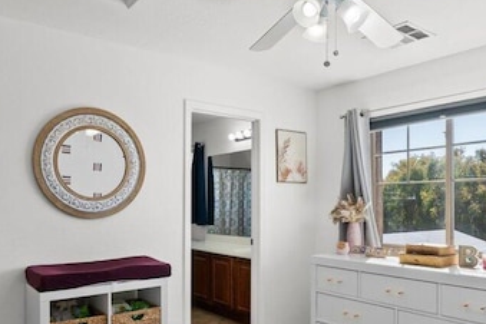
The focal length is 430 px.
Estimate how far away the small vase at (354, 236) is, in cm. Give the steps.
Edges: (354, 222), (355, 251)
Physical size ≈ 25.4 cm
Apparent size = √((355 - 354)² + (251 - 222)²) = 29 px
Distance = focal length · physical size / apparent size = 430 · 25.4 / 29 = 376.6 cm
